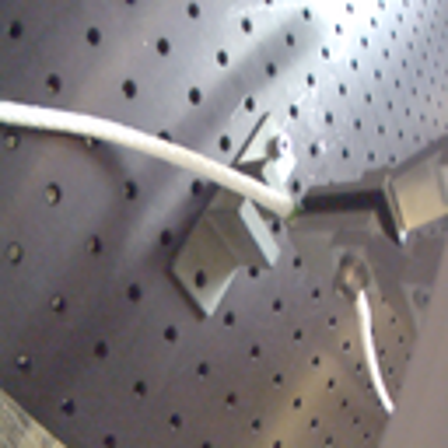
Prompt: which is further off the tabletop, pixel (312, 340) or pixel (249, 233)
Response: It's pixel (249, 233).

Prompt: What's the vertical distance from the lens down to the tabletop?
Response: The camera is at 16 centimeters.

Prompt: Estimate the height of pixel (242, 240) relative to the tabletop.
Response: It's 2 centimeters up.

